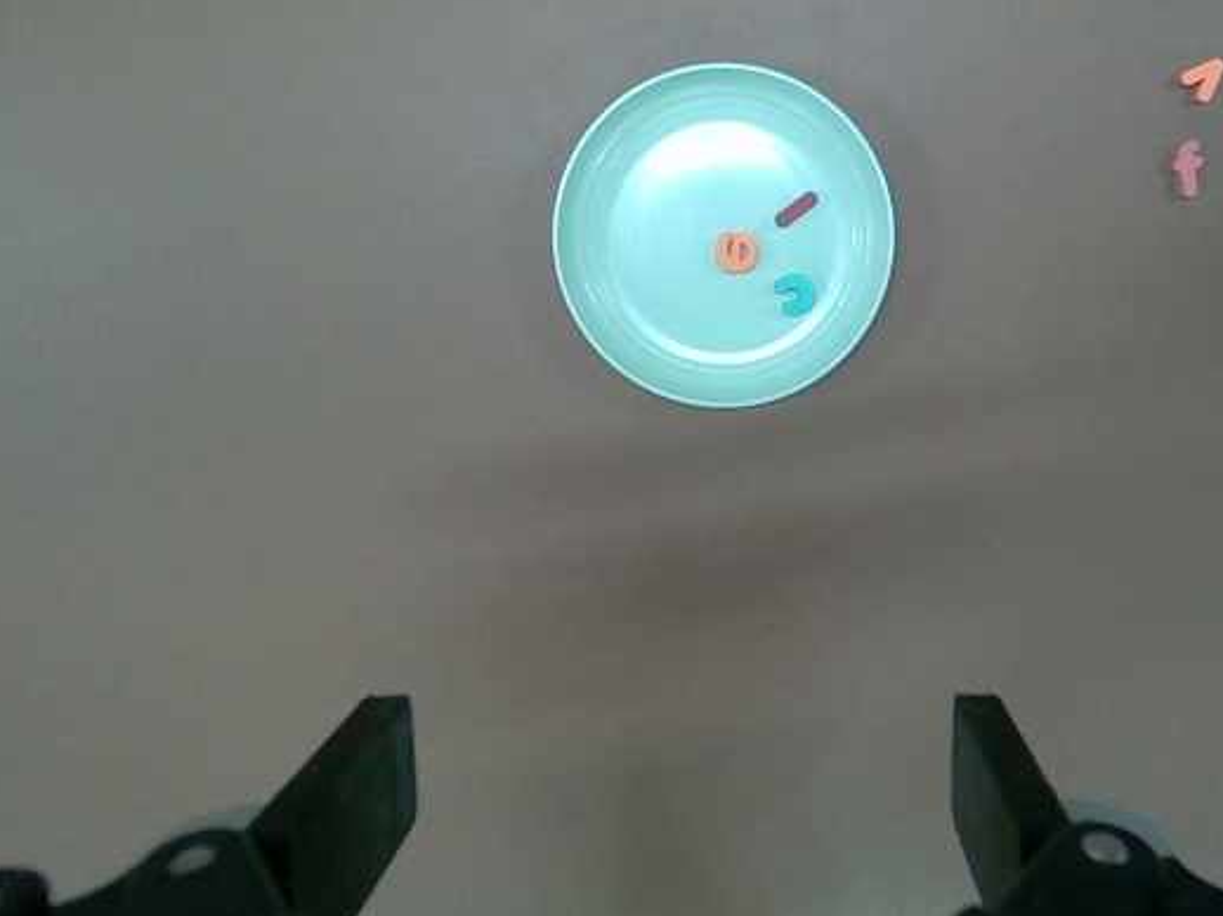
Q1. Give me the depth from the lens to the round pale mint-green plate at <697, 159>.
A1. 21.2 inches

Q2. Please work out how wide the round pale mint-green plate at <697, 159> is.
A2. 7.8 inches

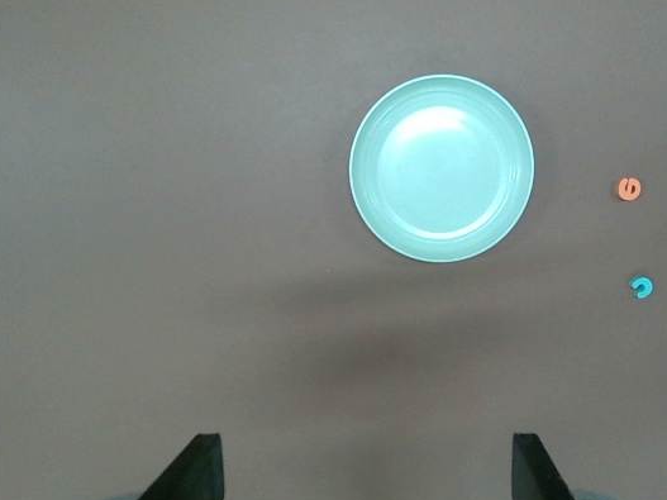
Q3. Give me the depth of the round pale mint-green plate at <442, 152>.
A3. 21.1 inches

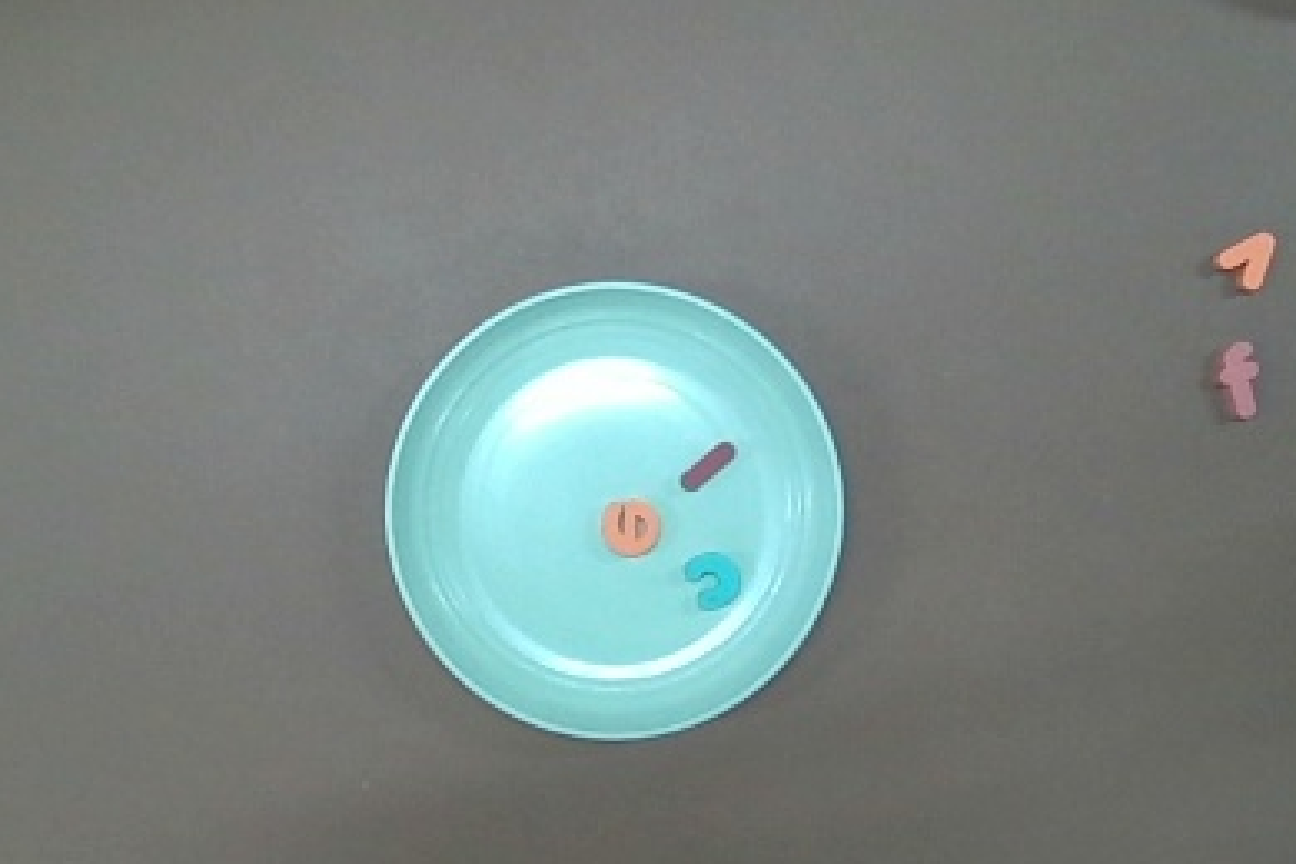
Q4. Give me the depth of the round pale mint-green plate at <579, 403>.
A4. 22.5 inches

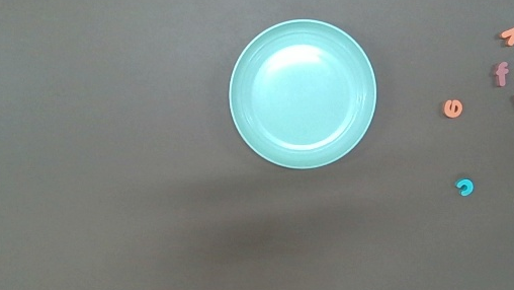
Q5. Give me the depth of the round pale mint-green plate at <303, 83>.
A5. 21.2 inches

